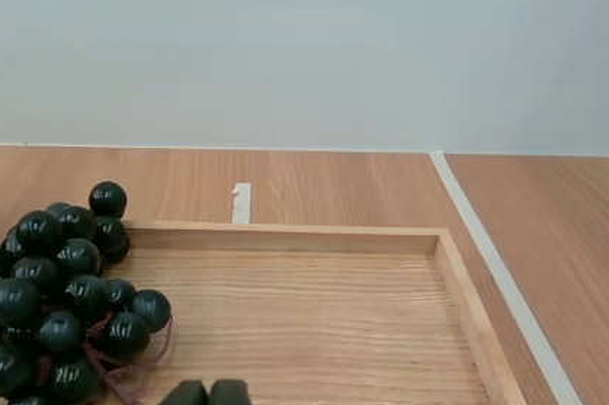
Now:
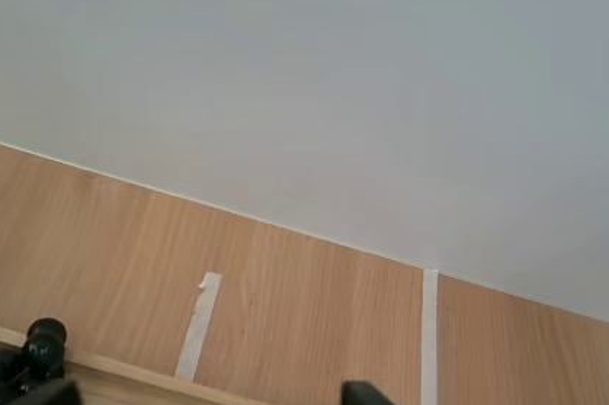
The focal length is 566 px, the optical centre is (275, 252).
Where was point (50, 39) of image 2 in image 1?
[65, 14]
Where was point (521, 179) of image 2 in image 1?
[475, 17]
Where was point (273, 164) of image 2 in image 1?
[269, 80]
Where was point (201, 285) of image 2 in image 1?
[234, 191]
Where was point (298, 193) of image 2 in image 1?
[297, 105]
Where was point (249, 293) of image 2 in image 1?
[279, 189]
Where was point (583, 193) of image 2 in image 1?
[531, 12]
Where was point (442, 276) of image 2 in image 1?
[447, 154]
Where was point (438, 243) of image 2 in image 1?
[431, 117]
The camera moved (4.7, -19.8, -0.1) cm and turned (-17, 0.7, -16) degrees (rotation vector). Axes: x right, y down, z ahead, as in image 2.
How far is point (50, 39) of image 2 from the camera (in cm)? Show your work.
Match in image 1: (65, 14)
Lens distortion: small
With the camera's turn undone = (65, 14) rotated by (17, -0.7, 16) degrees = (127, -286)
Parallax in y = -286 - 39 = -325 px
Pixels from centre = -286 - 252 = -538 px
Depth = (focal length * move down - pixels from centre * move ahead) / parallax = (566 * (-19.8) - (-538) * (-0.1)) / (-325) = (-11206.8 - 53.8) / (-325) = -11260.6 / (-325) = 34.6 cm
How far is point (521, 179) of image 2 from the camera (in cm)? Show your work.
Match in image 1: (475, 17)
Lens distortion: small
With the camera's turn undone = (475, 17) rotated by (17, -0.7, 16) degrees = (594, -129)
Parallax in y = -129 - 179 = -308 px
Pixels from centre = -129 - 252 = -381 px
Depth = (focal length * move down - pixels from centre * move ahead) / parallax = (566 * (-19.8) - (-381) * (-0.1)) / (-308) = (-11206.8 - 38.1) / (-308) = -11244.9 / (-308) = 36.5 cm
